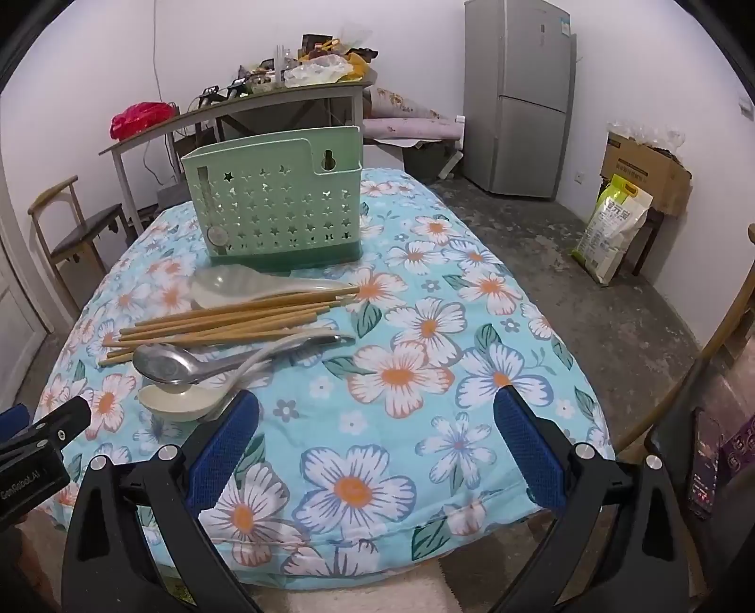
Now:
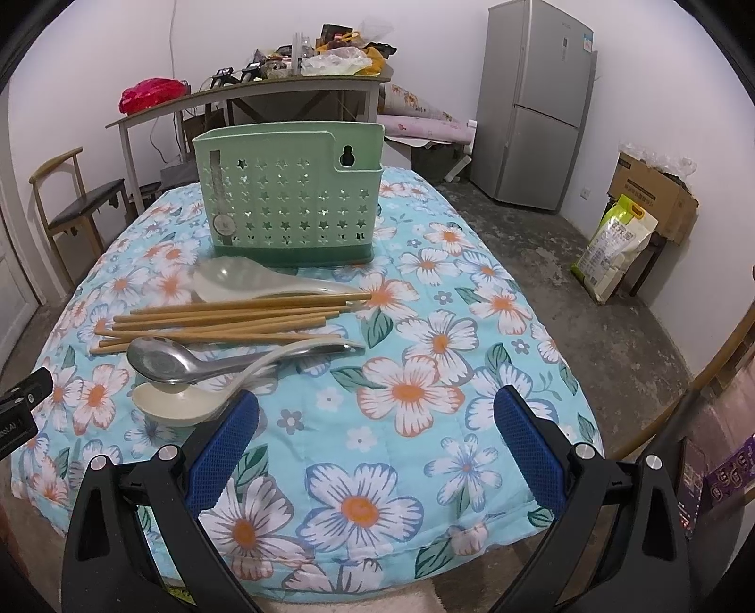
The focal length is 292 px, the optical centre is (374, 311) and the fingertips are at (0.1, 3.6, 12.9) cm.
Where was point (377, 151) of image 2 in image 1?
[356, 152]
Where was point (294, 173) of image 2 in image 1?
[277, 180]
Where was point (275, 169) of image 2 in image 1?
[259, 179]
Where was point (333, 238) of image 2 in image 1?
[321, 239]
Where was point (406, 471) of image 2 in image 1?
[397, 451]
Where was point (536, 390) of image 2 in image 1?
[529, 366]
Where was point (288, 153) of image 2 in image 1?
[270, 163]
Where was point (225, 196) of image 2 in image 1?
[216, 208]
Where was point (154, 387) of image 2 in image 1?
[159, 388]
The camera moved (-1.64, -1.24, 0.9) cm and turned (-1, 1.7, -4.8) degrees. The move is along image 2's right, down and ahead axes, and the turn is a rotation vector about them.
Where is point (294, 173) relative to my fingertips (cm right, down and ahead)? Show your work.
Match in image 1: (277, 180)
Lens distortion: too large to triangulate
Depth ~ 22.3 cm
Right of the camera ~ -6.8 cm
Down from the camera ~ -11.9 cm
Offset = (right, down, depth) - fingertips = (-6.8, -11.9, 22.3) - (0.1, 3.6, 12.9) = (-6.9, -15.5, 9.4) cm
Between the fingers? no
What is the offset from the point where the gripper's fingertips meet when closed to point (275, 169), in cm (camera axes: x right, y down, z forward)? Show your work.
Match in image 1: (259, 179)
Lens distortion: too large to triangulate
Depth ~ 21.7 cm
Right of the camera ~ -8.4 cm
Down from the camera ~ -12.1 cm
Offset = (right, down, depth) - fingertips = (-8.4, -12.1, 21.7) - (0.1, 3.6, 12.9) = (-8.5, -15.7, 8.8) cm
Between the fingers? no
